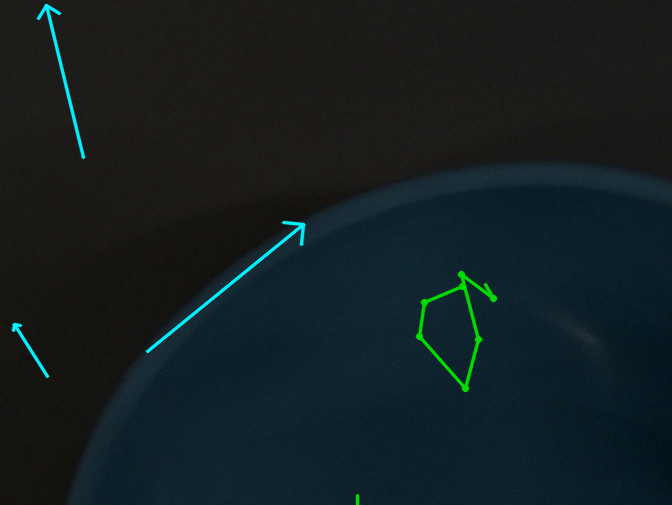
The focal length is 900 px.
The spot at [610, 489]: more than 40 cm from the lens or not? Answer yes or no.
No.
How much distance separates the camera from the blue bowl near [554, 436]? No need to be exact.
18 cm.
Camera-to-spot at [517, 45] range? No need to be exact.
17 cm.
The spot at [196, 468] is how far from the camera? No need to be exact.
17 cm.
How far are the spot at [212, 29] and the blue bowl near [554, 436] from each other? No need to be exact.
10 cm.
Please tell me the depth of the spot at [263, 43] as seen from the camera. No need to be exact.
17 cm.
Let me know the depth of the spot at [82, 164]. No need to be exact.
17 cm.
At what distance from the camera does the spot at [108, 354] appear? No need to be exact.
17 cm.
